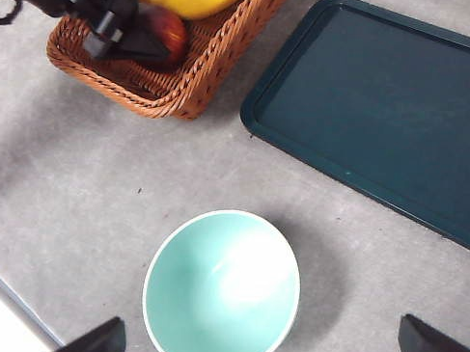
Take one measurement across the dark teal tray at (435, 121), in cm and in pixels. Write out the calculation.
Physical size ≈ 16.4 cm
Edges: (374, 198), (460, 34)
Size in the image = sqrt((460 - 374)^2 + (198 - 34)^2) = 185 px
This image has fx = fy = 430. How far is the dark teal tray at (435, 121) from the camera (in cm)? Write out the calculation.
Distance = focal length * physical size / size in the image = 430 * 16.4 / 185 = 38.1 cm
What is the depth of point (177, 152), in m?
0.431
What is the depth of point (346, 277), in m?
0.344
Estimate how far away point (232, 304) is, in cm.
36.5
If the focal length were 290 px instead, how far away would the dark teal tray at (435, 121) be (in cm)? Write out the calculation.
Distance = focal length * physical size / size in the image = 290 * 16.4 / 185 = 25.7 cm
